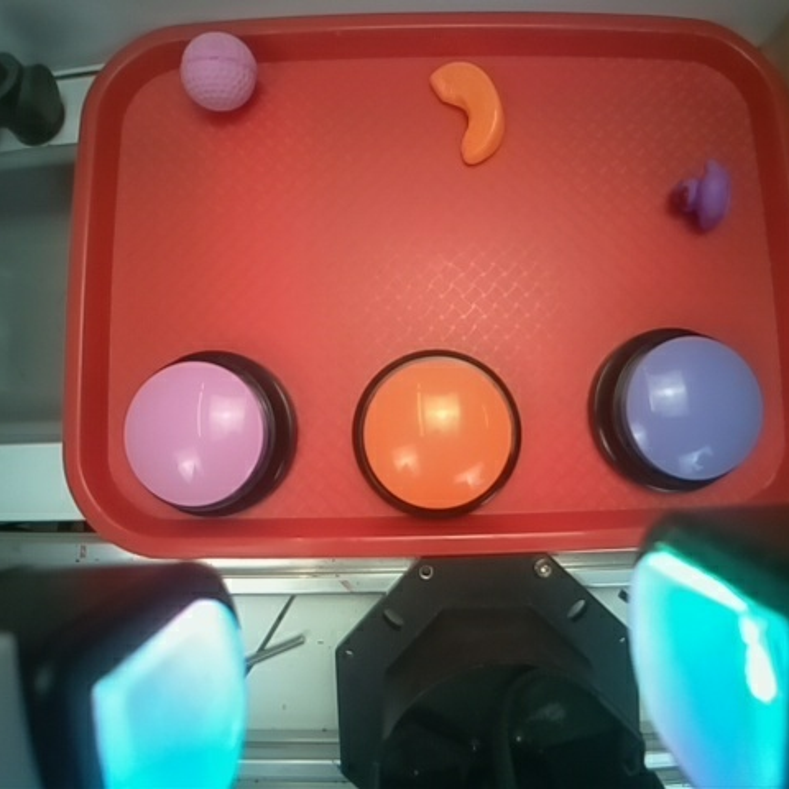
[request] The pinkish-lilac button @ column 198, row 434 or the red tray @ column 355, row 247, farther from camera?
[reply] The red tray
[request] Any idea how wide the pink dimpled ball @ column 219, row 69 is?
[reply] 4.3 centimeters
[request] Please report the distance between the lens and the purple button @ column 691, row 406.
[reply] 26.2 centimeters
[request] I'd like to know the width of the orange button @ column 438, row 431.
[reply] 7.9 centimeters
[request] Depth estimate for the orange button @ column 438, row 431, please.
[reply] 25.9 centimeters
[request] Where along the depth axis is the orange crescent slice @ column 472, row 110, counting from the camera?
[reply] 30.5 centimeters
